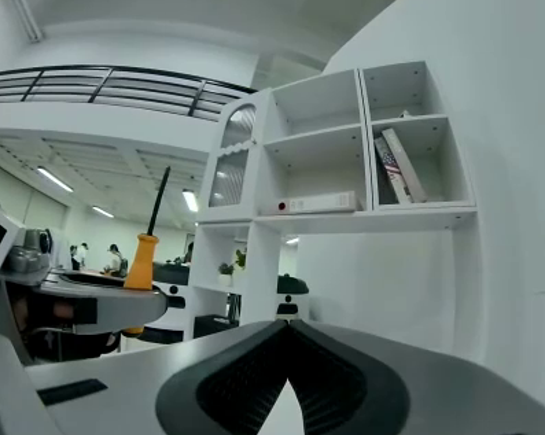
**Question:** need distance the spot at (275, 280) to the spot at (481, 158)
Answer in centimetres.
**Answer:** 93.6 cm

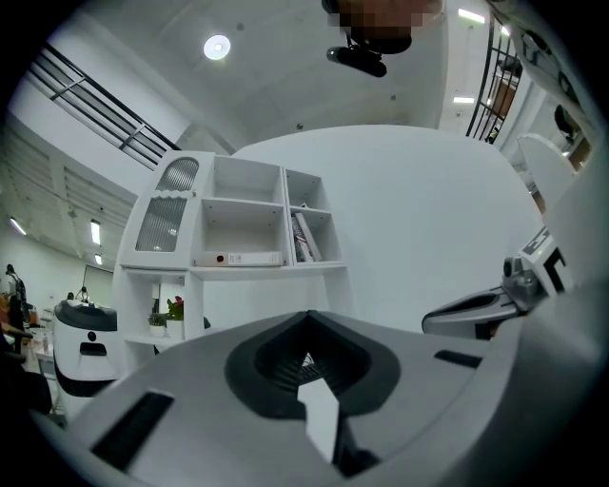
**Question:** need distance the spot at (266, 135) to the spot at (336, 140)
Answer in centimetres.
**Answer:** 346.7 cm

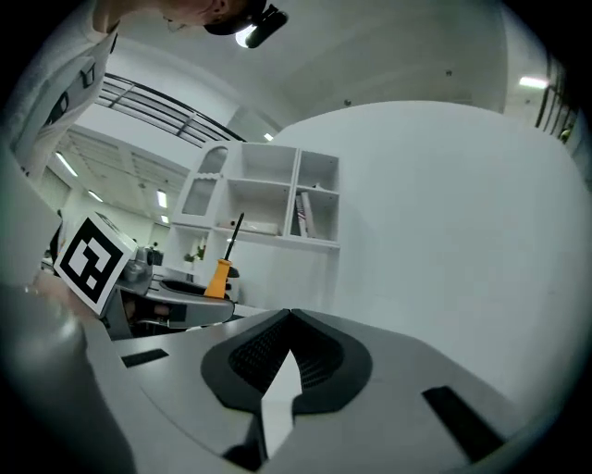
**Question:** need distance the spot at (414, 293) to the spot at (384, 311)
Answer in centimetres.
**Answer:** 19.4 cm

